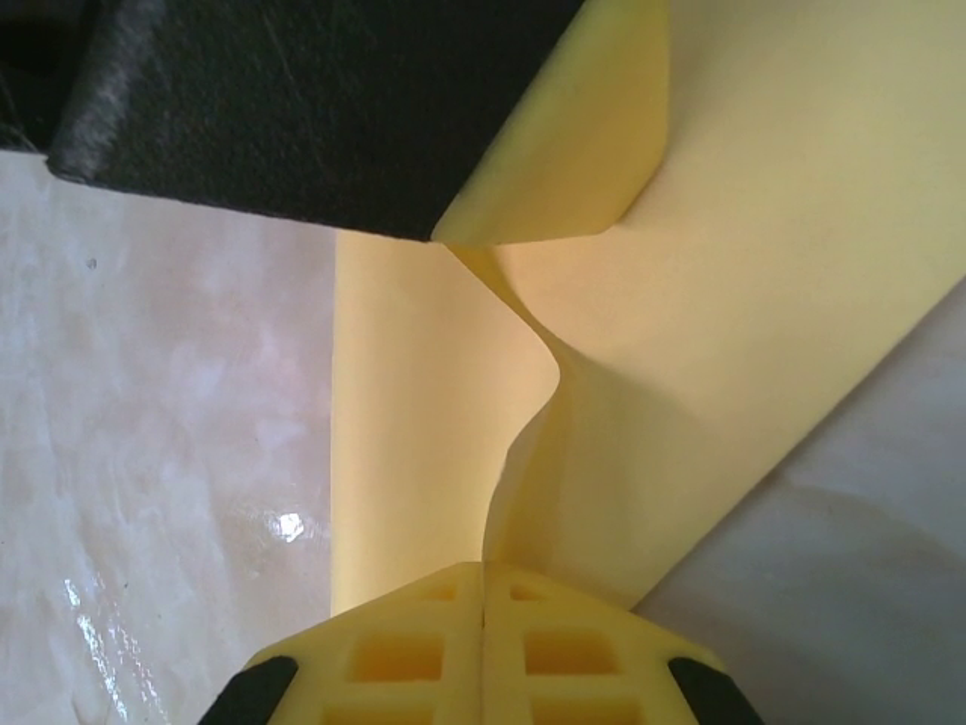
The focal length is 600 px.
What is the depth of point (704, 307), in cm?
8.2
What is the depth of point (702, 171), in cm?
8.3
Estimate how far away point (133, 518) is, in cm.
14.9
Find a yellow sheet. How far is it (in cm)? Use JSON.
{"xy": [793, 237], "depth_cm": 7.7}
